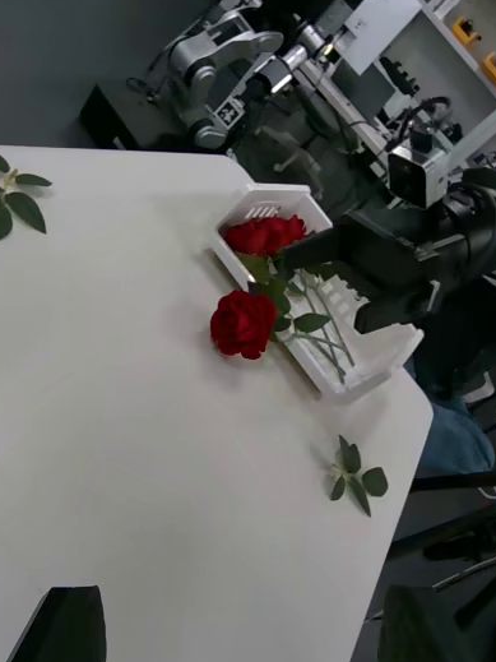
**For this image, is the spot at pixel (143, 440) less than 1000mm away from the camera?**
Yes.

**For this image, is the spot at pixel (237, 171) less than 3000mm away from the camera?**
Yes.

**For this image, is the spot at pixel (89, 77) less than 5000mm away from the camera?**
Yes.

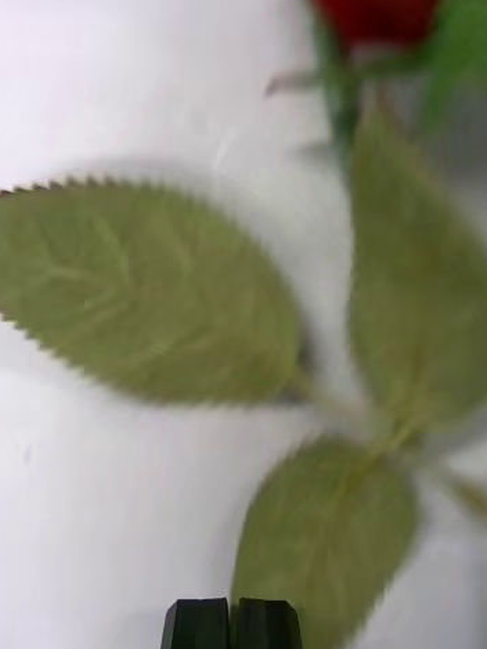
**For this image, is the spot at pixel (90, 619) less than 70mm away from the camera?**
No.

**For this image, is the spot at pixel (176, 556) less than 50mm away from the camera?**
No.

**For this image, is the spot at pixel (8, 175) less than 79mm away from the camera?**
No.

